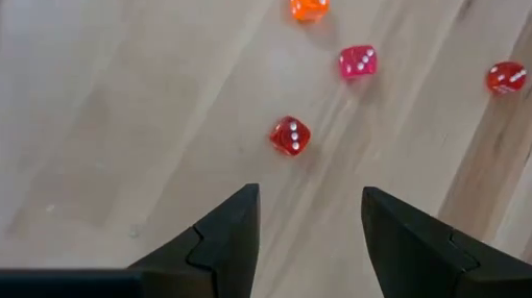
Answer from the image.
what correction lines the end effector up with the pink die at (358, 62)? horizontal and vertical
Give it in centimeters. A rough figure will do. right by 3 cm, up by 4 cm
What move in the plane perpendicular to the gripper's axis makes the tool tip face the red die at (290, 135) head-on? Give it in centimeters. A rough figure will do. left by 1 cm, up by 1 cm
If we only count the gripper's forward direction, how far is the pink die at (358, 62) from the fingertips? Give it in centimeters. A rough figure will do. 7 cm
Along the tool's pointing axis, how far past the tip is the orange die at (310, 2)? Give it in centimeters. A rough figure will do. 7 cm
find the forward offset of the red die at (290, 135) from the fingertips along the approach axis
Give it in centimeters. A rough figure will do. 5 cm
